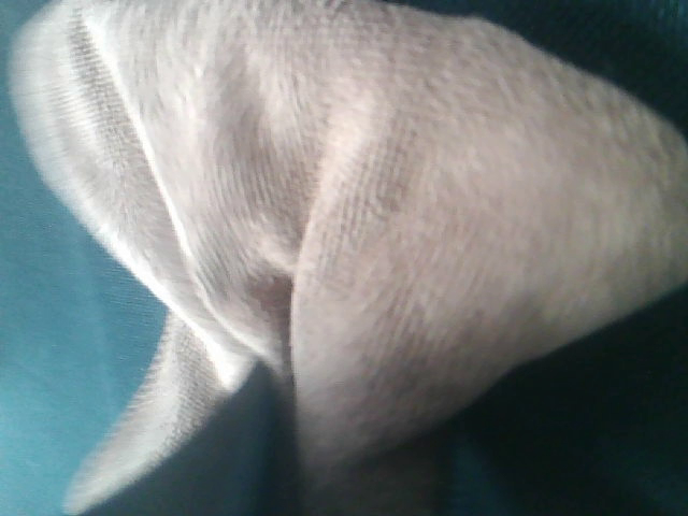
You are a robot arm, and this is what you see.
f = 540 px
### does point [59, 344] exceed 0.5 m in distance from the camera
no

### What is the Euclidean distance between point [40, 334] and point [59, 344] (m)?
0.020 m

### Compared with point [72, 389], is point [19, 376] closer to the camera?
no

